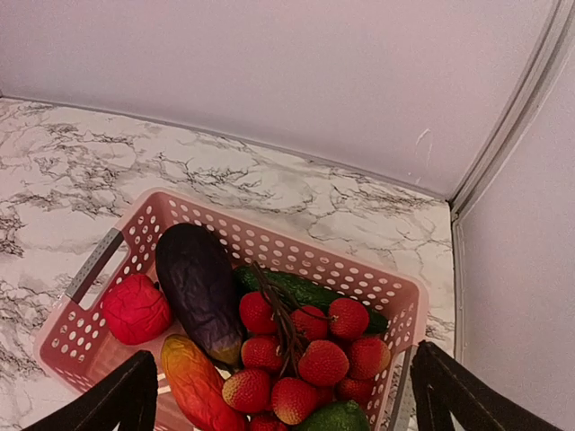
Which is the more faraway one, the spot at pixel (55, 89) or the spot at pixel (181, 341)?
the spot at pixel (55, 89)
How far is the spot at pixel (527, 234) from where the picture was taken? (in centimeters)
27.7 cm
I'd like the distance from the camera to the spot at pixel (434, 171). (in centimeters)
45.5 cm
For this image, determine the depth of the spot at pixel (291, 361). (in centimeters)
23.0 cm
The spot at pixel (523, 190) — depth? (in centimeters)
30.8 cm
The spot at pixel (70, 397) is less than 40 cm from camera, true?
yep
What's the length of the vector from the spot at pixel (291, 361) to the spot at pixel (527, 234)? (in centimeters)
29.5 cm
